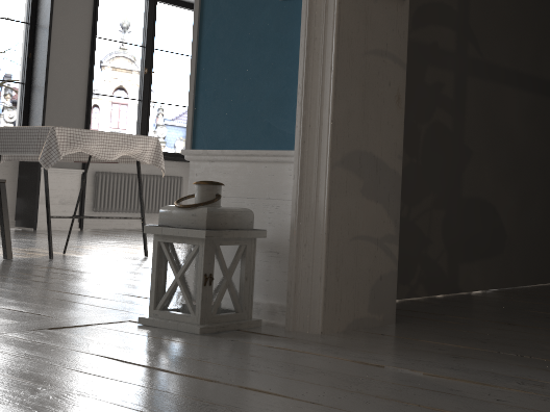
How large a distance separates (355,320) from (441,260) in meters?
1.32

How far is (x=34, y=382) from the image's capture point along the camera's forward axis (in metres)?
2.18

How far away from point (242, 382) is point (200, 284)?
77 centimetres

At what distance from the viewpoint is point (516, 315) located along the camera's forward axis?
3707 millimetres

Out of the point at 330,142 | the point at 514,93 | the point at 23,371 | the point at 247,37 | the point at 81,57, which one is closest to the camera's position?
the point at 23,371

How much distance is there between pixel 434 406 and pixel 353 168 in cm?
122

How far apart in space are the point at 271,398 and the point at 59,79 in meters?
7.56

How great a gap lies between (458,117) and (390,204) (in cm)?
133

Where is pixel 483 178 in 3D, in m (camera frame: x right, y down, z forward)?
(1.07, -0.14, 4.65)

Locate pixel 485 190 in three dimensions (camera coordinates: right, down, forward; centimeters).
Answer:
(108, -7, 467)

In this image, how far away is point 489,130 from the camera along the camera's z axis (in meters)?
4.67

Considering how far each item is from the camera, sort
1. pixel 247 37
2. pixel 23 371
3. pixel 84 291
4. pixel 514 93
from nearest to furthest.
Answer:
pixel 23 371 < pixel 247 37 < pixel 84 291 < pixel 514 93

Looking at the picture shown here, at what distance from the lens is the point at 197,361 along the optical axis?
248cm

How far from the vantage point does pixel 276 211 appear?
10.5 feet

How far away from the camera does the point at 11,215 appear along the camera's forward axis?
30.1 ft

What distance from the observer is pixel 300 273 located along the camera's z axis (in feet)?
10.1

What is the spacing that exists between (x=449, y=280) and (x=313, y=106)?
170 cm

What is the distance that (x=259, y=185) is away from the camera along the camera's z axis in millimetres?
3251

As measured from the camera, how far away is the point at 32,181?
9.04 m

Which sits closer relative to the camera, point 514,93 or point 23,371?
point 23,371

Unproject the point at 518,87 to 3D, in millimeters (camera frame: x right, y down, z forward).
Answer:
(1322, -640, 4893)

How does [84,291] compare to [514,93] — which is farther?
[514,93]

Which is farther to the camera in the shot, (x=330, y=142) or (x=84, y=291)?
(x=84, y=291)
